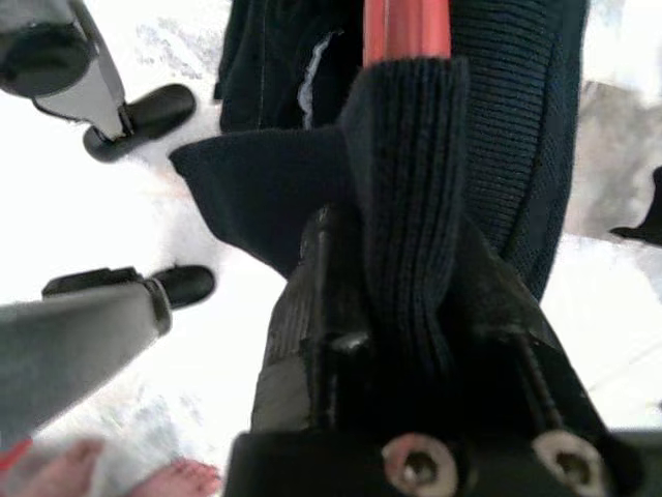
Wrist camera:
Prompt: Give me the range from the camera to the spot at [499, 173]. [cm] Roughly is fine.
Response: Maybe 9 cm.

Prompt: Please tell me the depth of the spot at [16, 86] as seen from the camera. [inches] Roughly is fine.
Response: Looks like 14 in.

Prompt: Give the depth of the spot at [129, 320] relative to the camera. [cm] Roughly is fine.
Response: That's 33 cm.

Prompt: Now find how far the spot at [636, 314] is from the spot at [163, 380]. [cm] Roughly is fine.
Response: roughly 93 cm

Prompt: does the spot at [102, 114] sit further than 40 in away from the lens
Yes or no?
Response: no

